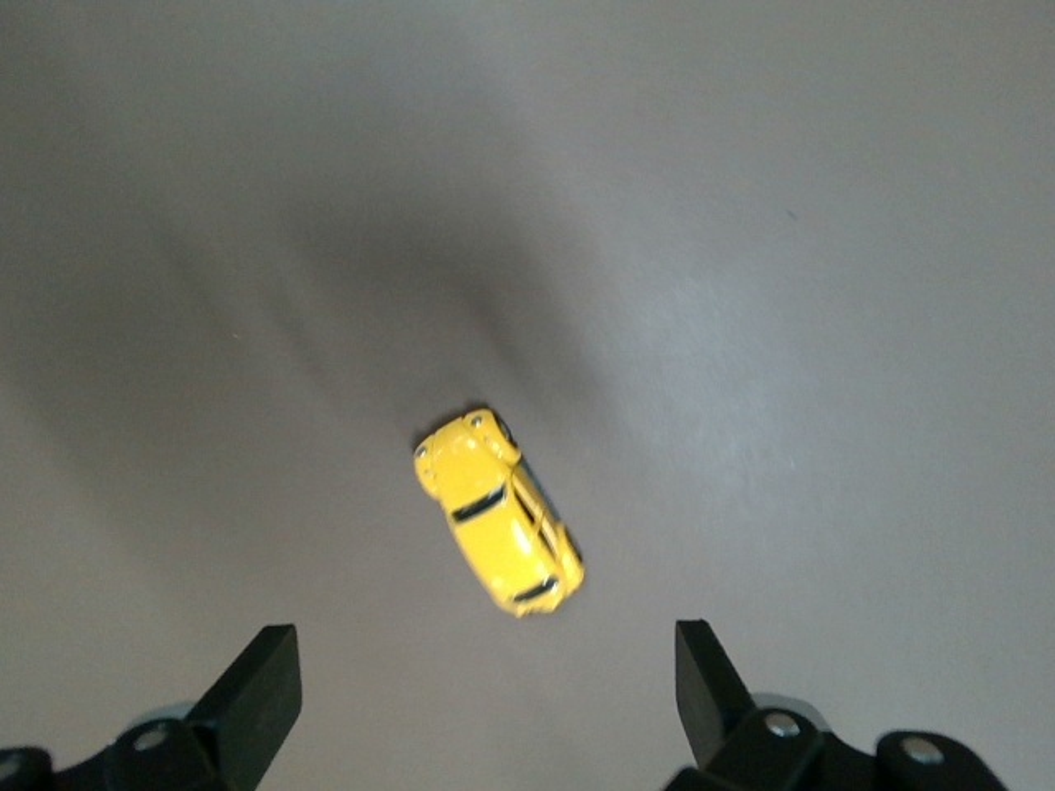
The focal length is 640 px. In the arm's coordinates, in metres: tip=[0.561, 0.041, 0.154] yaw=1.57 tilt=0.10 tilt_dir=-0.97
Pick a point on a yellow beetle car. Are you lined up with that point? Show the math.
Yellow beetle car: at (470, 468)
Where the gripper would land: (528, 479)
Gap right in the picture ≈ -0.024 m
Gap up in the picture ≈ 0.009 m
Picture right, in the arm's axes = (cos(yaw), sin(yaw)) = (cos(1.57), sin(1.57)) = (0.001, 1.000)
Picture up, in the arm's axes = (-sin(yaw), cos(yaw)) = (-1.000, 0.001)
Move = gap right · picture right + gap up · picture up = -0.024 · (0.001, 1.000) + 0.009 · (-1.000, 0.001) = (-0.009, -0.024) m
Goal = tip + move = (0.561, 0.041) + (-0.009, -0.024) = (0.552, 0.017) m
Length of the move = √((-0.009)² + (-0.024)²) = 0.026 m
Lined up (within 0.02 m)? 0.026 ≥ 0.02, so no
